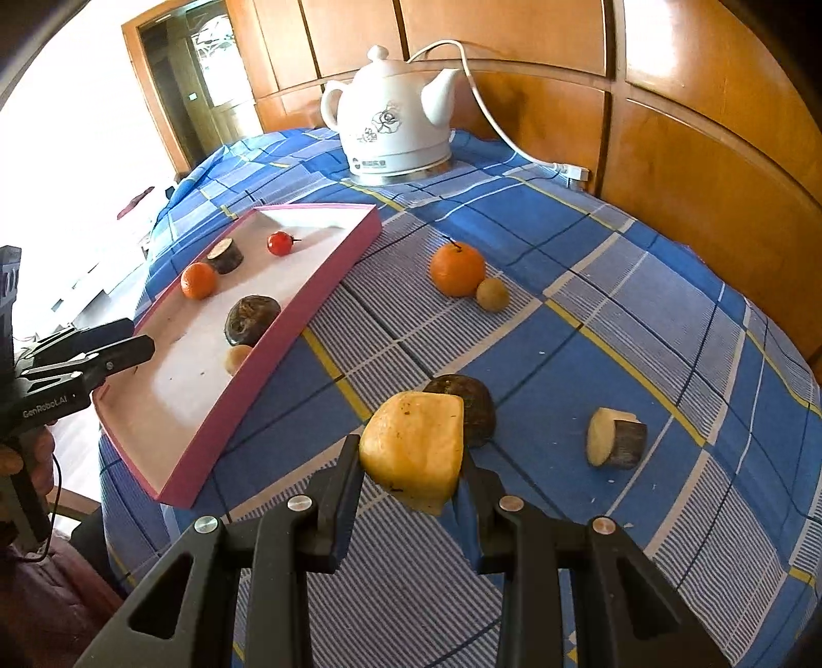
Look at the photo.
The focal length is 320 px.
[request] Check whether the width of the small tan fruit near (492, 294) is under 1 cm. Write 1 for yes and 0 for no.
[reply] 0
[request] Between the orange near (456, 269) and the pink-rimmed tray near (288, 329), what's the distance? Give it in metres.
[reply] Estimated: 0.127 m.
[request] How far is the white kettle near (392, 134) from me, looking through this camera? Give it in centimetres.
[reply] 31.1 cm, roughly.
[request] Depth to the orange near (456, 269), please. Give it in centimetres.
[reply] I'd say 21.5 cm.
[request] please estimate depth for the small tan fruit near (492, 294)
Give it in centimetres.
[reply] It's about 21.1 cm away.
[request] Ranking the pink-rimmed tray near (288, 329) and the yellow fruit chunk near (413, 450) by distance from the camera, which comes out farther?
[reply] The pink-rimmed tray is deeper.
